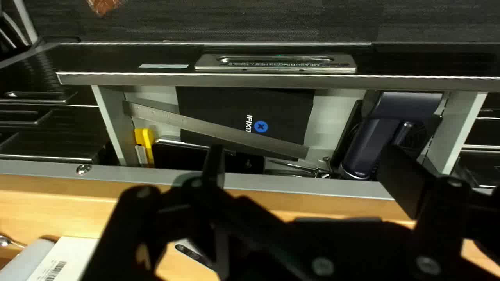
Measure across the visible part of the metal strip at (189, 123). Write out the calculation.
Real size ≈ 31.3 cm
Edge pixels: (124, 107), (307, 153)
Size in pixels = √((307 - 124)² + (153 - 107)²) = 189 px
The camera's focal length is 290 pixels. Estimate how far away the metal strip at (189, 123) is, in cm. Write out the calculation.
Distance = focal length × real size / size in pixels = 290 × 31.3 / 189 = 48.0 cm
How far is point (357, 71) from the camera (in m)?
0.346
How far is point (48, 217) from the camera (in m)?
0.472
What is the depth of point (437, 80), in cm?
32.8
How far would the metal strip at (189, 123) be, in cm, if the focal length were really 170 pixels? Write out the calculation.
Distance = focal length × real size / size in pixels = 170 × 31.3 / 189 = 28.2 cm
